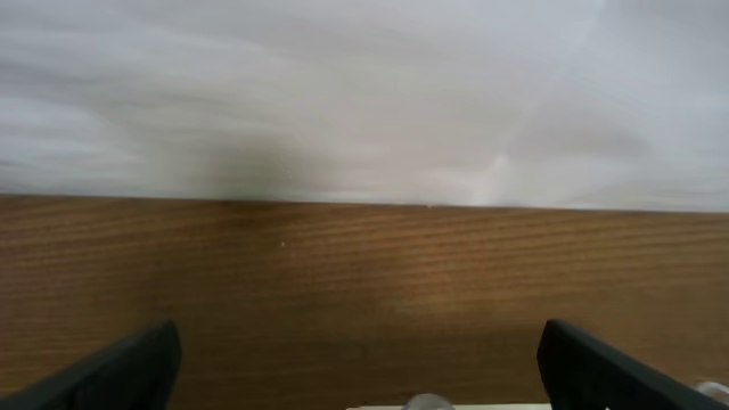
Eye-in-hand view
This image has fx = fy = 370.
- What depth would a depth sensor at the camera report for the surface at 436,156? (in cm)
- 26.4 cm
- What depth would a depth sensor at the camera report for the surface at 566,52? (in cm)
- 20.3 cm
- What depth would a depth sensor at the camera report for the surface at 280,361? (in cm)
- 21.6 cm
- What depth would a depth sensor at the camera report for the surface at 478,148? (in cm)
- 26.0 cm
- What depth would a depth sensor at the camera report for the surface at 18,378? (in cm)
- 19.7 cm
